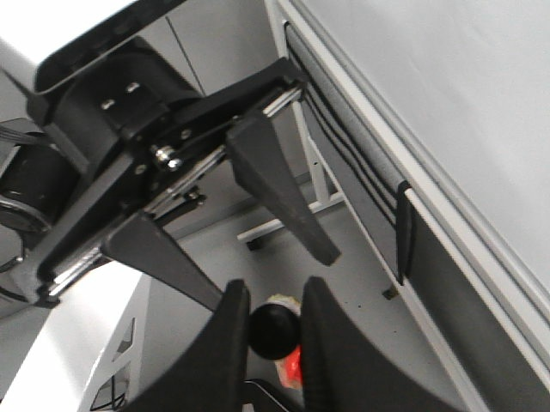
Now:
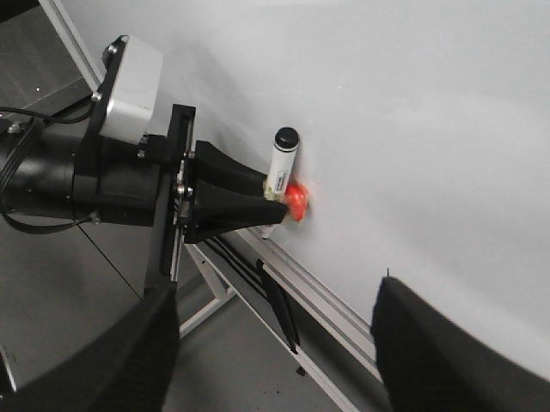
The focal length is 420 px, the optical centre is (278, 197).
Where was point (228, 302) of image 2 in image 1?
[331, 207]
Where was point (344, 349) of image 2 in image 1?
[482, 310]
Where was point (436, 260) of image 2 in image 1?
out of view
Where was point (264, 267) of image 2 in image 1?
[410, 192]
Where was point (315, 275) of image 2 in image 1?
[502, 228]
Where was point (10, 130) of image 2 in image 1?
moved
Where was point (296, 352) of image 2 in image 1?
[404, 284]
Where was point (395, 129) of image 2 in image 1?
out of view
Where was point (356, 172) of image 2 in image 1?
out of view
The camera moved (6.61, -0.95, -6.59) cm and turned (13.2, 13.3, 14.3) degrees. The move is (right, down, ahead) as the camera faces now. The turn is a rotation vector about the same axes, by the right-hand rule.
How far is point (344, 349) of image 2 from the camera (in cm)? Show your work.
Same point in image 1: (482, 310)
Lens distortion: small
Corrected for the turn = (482, 310) rotated by (-13.2, -13.3, -14.3) degrees = (415, 363)
Shift in x = 415 - 344 = 71 px
Pixels from centre = 415 - 278 = 137 px
Depth = (focal length * move right - pixels from centre * move ahead) / shift = (420 * 6.61 - 137 * (-6.59)) / 71 = (2776.2 - (-902.83)) / 71 = 3679.03 / 71 = 51.8 cm
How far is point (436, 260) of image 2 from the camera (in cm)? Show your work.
Same point in image 1: out of view, so can't triangulate
Estimated depth ~ 23.6 cm
